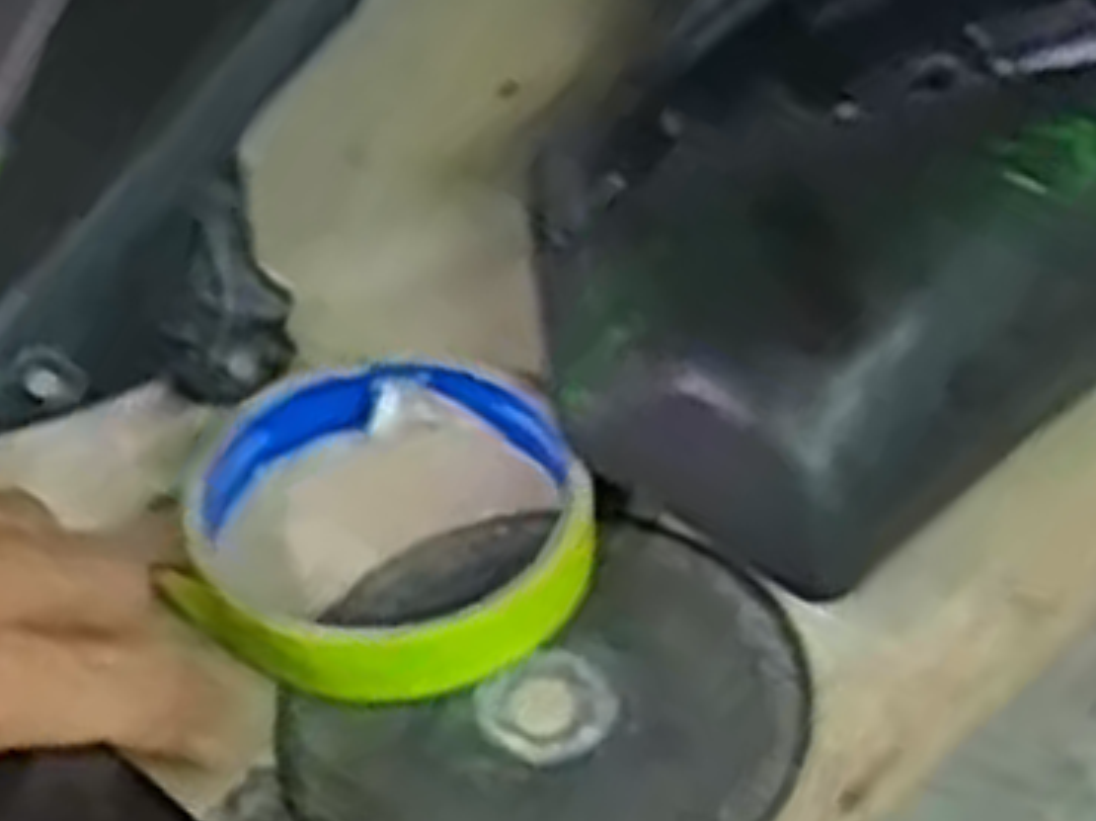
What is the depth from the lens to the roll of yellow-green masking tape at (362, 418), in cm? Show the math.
Edge pixels: (159, 576), (593, 576)
Real span across the view ≈ 9.2 cm
Span in pixels = 593 − 159 = 434 px
Focal length ≈ 2310 px
Distance from the camera = focal length × real span / span in pixels = 2310 × 9.2 / 434 = 49.0 cm
